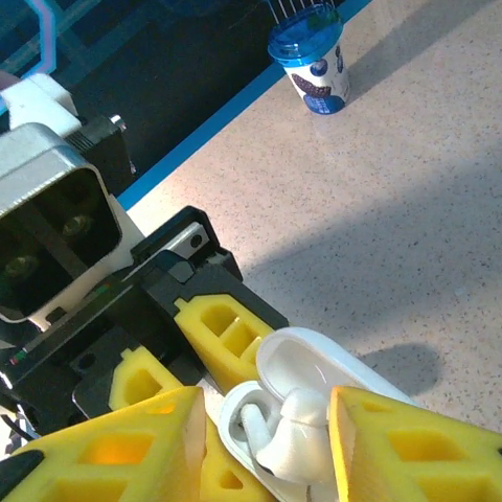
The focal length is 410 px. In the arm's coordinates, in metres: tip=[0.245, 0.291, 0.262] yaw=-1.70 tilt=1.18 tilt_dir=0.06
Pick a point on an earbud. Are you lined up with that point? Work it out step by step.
Earbud: at (295, 455)
Where the gripper would land if lowered vertically: (288, 422)
Error right in the picture ≈ 0.001 m
Error up in the picture ≈ -0.007 m
Picture right, in the arm's axes = (cos(yaw), sin(yaw)) = (cos(-1.70), sin(-1.70)) = (-0.129, -0.992)
Picture up, in the arm's axes = (-sin(yaw), cos(yaw)) = (0.992, -0.129)
Move = error right × picture right + error up × picture up = 0.001 × (-0.129, -0.992) + (-0.007) × (0.992, -0.129) = (-0.007, 0.000) m
Target = tip + move = (0.245, 0.291) + (-0.007, 0.000) = (0.238, 0.291) m
Length of the move = √((-0.007)² + 0.000²) = 0.007 m
Lined up (within 0.02 m)? 0.007 < 0.02, so yes
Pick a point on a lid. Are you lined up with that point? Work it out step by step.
Lid: at (299, 358)
Where the gripper would land if lowered vertically: (288, 422)
Error right in the picture ≈ 0.005 m
Error up in the picture ≈ 0.016 m
Picture right, in the arm's axes = (cos(yaw), sin(yaw)) = (cos(-1.70), sin(-1.70)) = (-0.129, -0.992)
Picture up, in the arm's axes = (-sin(yaw), cos(yaw)) = (0.992, -0.129)
Move = error right × picture right + error up × picture up = 0.005 × (-0.129, -0.992) + 0.016 × (0.992, -0.129) = (0.015, -0.007) m
Target = tip + move = (0.245, 0.291) + (0.015, -0.007) = (0.260, 0.284) m
Length of the move = √(0.015² + (-0.007)²) = 0.017 m
Lined up (within 0.02 m)? 0.017 < 0.02, so yes
